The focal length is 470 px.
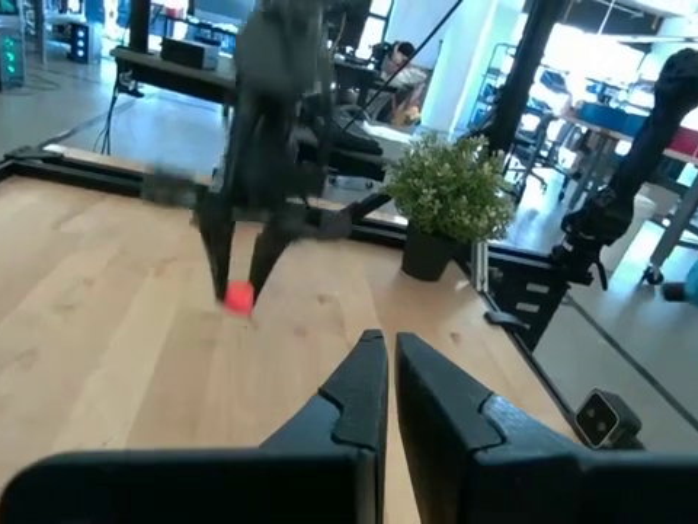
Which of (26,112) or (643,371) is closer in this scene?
(643,371)

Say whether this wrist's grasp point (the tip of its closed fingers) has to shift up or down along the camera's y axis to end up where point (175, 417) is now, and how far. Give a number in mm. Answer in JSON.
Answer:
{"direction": "down", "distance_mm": 103}

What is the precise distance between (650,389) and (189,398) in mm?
2578

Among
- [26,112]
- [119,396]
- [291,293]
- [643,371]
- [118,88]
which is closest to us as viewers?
[119,396]

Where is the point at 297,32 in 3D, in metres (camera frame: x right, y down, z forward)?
(-0.038, -0.169, 0.347)

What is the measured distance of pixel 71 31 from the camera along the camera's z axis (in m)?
5.119

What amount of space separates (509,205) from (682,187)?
13.480ft

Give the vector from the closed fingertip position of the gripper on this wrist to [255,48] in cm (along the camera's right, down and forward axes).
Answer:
(-7.6, -17.2, 22.7)

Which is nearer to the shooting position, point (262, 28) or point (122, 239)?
point (262, 28)

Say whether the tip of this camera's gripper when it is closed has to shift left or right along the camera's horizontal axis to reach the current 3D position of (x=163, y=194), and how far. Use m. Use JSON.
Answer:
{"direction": "left", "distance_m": 0.154}

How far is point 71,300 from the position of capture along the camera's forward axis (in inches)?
18.35

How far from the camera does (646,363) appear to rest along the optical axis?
256.7 centimetres

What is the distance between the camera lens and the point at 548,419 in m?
0.490

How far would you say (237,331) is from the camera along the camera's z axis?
494 mm

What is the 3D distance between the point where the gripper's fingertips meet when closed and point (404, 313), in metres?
0.516

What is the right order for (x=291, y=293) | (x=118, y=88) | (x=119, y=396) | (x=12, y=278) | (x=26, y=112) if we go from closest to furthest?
(x=119, y=396) → (x=12, y=278) → (x=291, y=293) → (x=118, y=88) → (x=26, y=112)

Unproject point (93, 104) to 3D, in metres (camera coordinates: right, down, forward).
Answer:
(-2.466, -1.522, 4.498)

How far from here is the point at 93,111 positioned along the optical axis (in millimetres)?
4241

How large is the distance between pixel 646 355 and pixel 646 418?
2.195 feet

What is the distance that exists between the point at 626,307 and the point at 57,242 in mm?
3510

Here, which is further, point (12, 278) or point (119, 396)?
point (12, 278)

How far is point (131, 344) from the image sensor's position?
0.434 m

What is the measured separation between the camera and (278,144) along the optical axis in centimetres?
36.6

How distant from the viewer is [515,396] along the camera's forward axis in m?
0.513

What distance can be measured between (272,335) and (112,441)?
7.71 inches

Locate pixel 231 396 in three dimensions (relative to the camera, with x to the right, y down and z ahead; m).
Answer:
(-0.102, 0.117, 0.407)

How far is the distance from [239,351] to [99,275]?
0.625 feet
